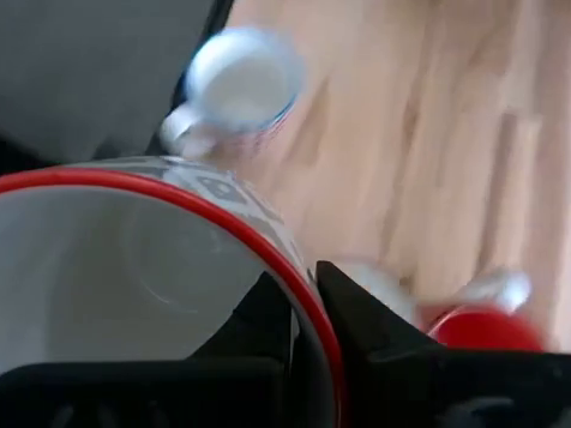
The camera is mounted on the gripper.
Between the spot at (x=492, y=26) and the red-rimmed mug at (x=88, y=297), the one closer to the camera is the red-rimmed mug at (x=88, y=297).
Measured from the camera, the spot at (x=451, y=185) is 16.3 inches away.
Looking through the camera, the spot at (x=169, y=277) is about 5.8 inches away.
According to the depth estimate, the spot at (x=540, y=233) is 16.3 inches from the camera.
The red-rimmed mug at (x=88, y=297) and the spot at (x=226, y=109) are 7.7 inches apart.
